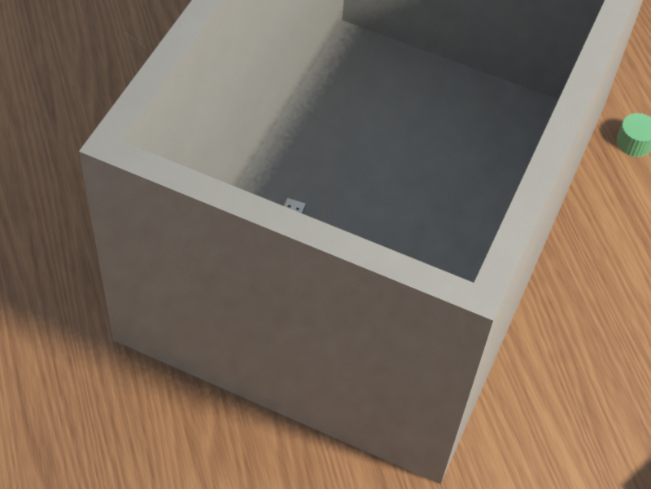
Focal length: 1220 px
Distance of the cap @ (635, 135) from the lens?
30.6 in

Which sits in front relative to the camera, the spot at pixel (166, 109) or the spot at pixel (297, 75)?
The spot at pixel (166, 109)

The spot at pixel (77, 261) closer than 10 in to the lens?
No

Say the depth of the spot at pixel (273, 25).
27.6 in

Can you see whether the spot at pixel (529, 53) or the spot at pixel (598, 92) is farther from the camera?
The spot at pixel (529, 53)

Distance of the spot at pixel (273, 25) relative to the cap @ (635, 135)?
9.7 in

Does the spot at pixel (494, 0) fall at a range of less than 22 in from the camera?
No

